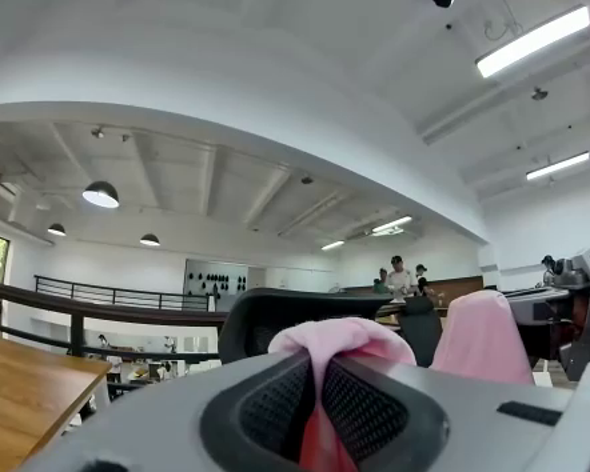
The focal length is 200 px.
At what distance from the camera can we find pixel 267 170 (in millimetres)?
4533

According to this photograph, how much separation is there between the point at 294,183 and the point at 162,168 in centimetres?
322.7

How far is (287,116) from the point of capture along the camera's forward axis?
1610 millimetres

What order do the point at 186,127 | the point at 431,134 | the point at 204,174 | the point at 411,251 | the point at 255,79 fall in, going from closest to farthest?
the point at 186,127 → the point at 255,79 → the point at 431,134 → the point at 204,174 → the point at 411,251

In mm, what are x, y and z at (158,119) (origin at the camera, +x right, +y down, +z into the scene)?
(-970, -827, 1188)

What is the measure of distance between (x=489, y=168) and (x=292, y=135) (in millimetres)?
4492

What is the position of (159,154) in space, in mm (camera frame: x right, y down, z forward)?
(-2963, -1807, 3865)

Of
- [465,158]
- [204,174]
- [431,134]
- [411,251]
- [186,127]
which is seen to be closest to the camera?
[186,127]

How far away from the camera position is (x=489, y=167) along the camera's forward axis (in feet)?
10.140

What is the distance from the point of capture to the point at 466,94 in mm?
1989

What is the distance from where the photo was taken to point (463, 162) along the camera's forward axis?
317.4 centimetres

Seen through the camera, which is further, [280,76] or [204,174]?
[204,174]

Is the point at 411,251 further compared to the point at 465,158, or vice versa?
the point at 411,251

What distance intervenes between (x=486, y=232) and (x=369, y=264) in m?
3.792

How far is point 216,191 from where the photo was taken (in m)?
5.422

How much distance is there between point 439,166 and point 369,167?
207.1 centimetres

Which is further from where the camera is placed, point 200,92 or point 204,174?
point 204,174

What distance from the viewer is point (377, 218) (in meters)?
5.870

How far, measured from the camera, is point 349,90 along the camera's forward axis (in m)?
2.203

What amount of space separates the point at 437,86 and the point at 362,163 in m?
1.902

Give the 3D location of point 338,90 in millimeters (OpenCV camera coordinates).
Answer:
(484, -1769, 2102)

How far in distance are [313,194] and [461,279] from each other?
461.0cm

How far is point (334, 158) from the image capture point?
171.3 cm
